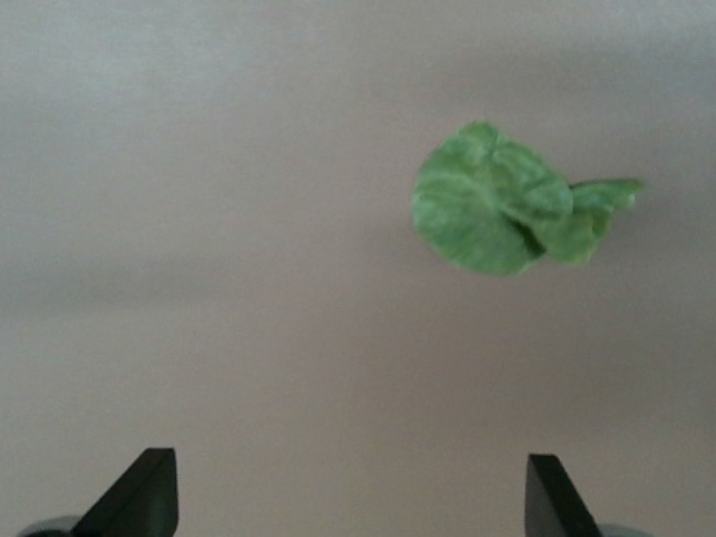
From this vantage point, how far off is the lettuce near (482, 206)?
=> 14.6 in
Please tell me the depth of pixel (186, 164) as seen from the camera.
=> 14.5 in
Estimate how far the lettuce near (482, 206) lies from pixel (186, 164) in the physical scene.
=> 7.3 in
